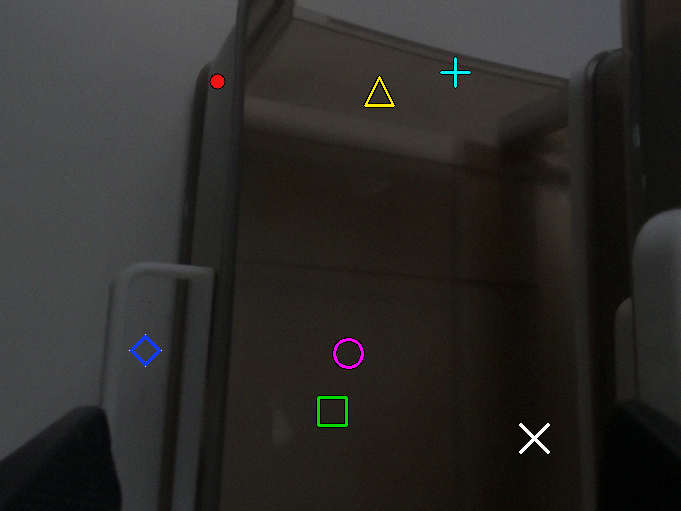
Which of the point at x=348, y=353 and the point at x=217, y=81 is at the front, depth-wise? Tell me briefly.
The point at x=217, y=81, I think.
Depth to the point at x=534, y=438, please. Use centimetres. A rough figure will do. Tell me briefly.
About 38 cm from the camera.
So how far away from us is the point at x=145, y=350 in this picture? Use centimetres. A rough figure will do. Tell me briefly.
Roughly 29 cm.
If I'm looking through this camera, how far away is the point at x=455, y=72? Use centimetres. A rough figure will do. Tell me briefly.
The depth is 30 cm.
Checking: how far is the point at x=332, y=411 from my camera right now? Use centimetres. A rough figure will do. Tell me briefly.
Roughly 33 cm.
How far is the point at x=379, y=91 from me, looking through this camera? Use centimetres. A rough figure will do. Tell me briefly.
Maybe 32 cm.
